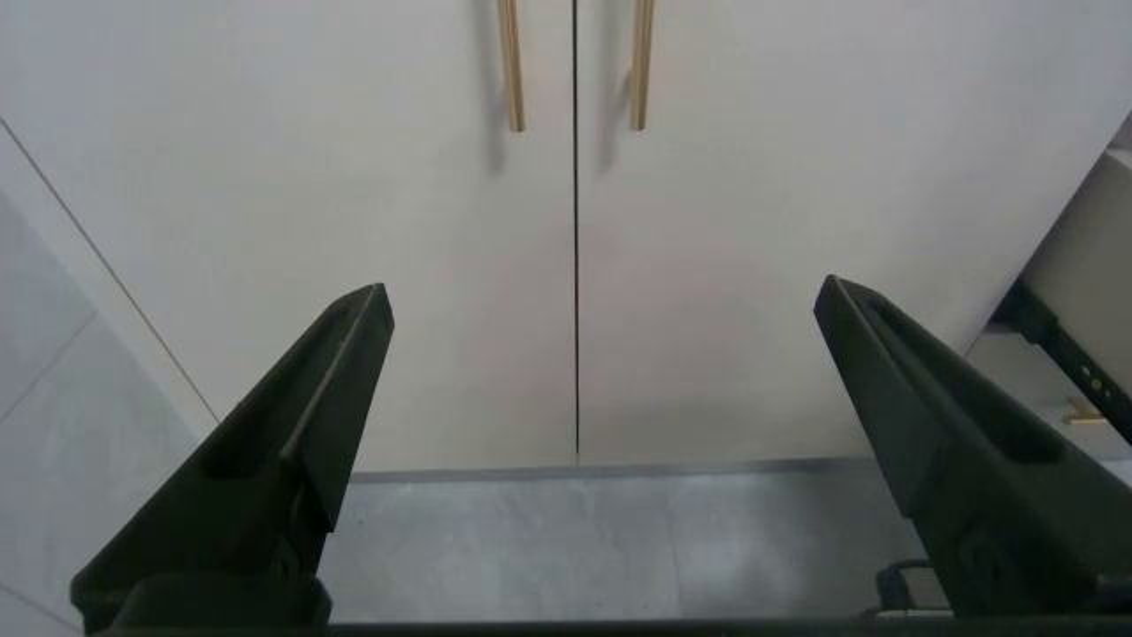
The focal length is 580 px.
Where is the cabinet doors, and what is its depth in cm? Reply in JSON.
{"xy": [761, 266], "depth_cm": 44.1}
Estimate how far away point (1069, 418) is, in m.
0.58
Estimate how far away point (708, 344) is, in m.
0.50
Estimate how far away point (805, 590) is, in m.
0.65
